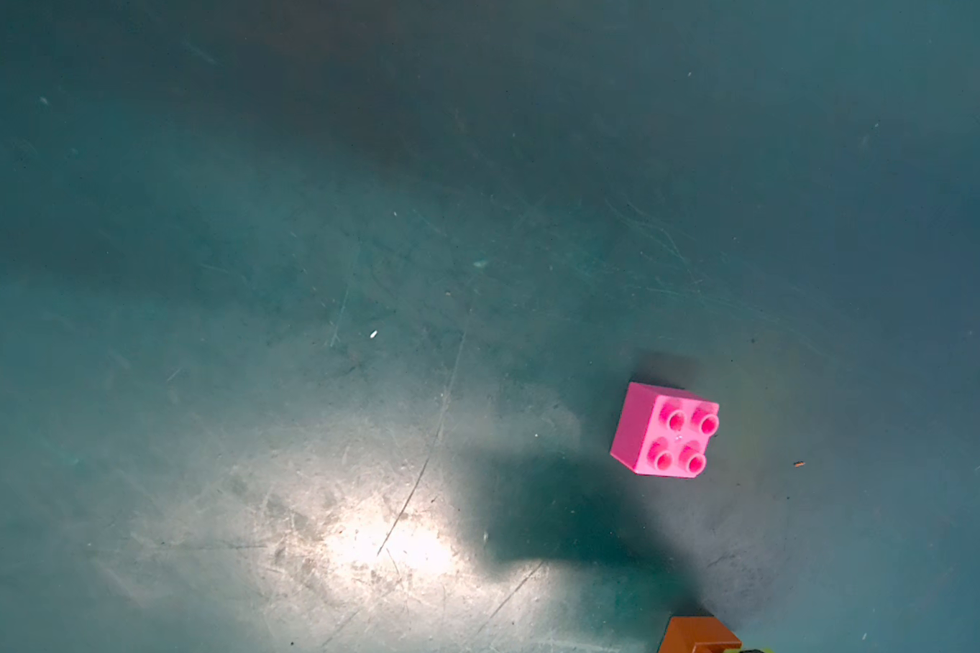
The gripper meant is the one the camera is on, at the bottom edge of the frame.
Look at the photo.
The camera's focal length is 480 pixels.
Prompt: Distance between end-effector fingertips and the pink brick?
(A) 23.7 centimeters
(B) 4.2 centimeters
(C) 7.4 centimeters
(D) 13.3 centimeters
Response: D

